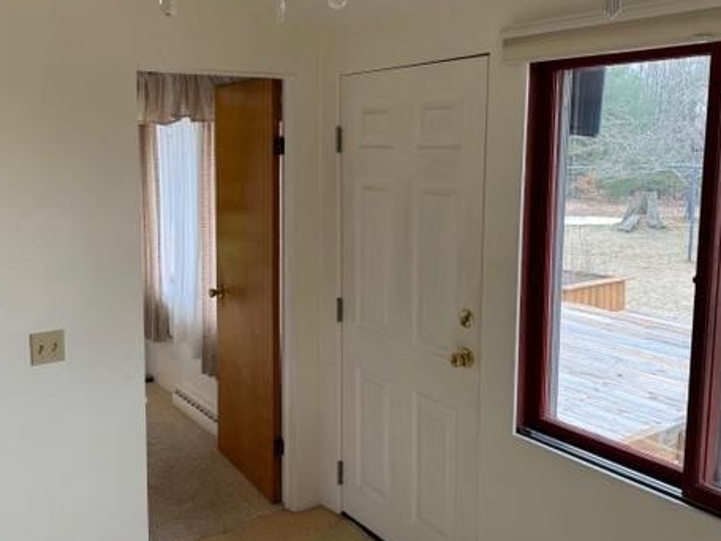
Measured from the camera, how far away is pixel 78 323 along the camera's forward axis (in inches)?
97.4

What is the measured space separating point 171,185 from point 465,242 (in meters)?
2.31

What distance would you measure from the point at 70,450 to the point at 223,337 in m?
1.19

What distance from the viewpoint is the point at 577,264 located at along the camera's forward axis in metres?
2.23

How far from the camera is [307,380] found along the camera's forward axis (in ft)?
10.5

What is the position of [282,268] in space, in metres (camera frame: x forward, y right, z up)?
(3.10, -0.34, 0.01)

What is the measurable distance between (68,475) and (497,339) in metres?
1.59

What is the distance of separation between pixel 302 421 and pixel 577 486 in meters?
1.35

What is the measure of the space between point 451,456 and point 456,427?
0.39ft

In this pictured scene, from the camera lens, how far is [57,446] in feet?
8.20

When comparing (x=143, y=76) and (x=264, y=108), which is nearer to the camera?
(x=264, y=108)

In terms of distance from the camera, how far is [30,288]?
2346 millimetres

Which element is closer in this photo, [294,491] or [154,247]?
[294,491]

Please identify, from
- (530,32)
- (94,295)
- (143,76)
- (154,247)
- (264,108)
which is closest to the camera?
(530,32)

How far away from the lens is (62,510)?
2.55 metres

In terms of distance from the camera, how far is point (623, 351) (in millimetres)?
2151

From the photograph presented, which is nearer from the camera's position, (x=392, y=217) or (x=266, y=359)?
(x=392, y=217)

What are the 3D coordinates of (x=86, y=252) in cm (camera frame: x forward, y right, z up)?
(245, -96, 6)

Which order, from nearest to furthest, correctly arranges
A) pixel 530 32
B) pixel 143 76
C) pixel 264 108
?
pixel 530 32 < pixel 264 108 < pixel 143 76

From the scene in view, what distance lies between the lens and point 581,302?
2244 millimetres

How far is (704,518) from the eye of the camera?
6.32 feet

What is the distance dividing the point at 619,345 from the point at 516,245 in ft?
1.36

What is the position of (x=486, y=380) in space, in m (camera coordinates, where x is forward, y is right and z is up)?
(2.45, 0.42, -0.37)
